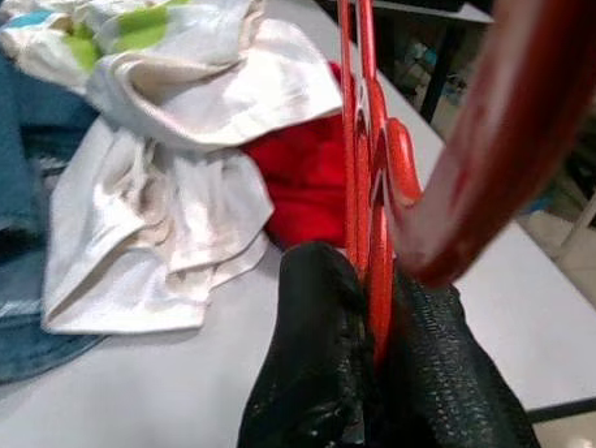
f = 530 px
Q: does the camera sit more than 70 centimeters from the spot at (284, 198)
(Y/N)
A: N.
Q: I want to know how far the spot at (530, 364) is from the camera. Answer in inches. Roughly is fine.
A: 12 inches.
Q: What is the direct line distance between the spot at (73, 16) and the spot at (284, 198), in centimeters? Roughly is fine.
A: 26 centimeters.
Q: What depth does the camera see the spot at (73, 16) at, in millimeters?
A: 438 millimeters.
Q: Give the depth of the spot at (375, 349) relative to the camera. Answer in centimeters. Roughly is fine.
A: 7 centimeters.
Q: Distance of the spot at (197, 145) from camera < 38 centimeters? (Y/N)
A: Y.
